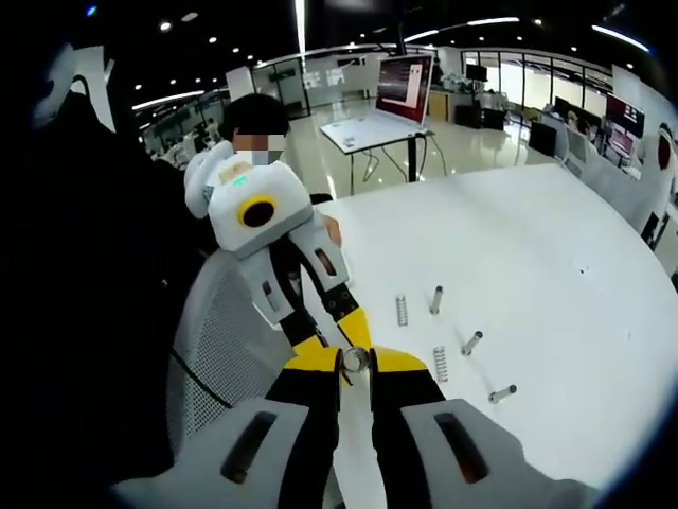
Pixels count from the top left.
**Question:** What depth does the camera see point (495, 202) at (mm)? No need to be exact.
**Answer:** 524 millimeters.

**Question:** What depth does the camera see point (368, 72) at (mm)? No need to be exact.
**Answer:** 4468 millimeters.

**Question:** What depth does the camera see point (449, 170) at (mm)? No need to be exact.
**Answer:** 2468 millimeters.

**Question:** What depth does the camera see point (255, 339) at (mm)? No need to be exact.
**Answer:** 284 millimeters.

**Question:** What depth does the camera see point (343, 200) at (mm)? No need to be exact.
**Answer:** 624 millimeters.

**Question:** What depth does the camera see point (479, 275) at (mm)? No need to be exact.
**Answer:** 366 millimeters.

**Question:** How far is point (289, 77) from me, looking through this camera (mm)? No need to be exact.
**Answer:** 4466 millimeters.

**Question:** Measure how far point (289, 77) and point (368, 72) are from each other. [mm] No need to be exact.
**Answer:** 2050 millimeters.

